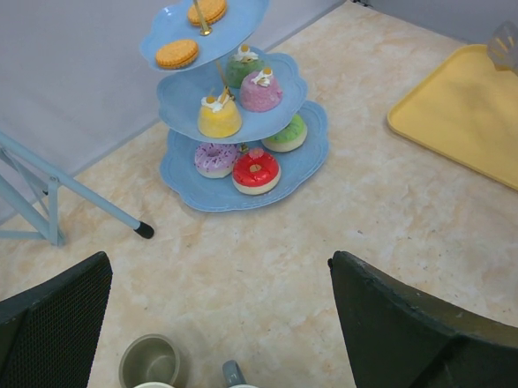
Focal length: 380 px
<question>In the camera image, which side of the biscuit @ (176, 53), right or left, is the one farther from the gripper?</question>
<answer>left</answer>
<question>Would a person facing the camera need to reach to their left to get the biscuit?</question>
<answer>no</answer>
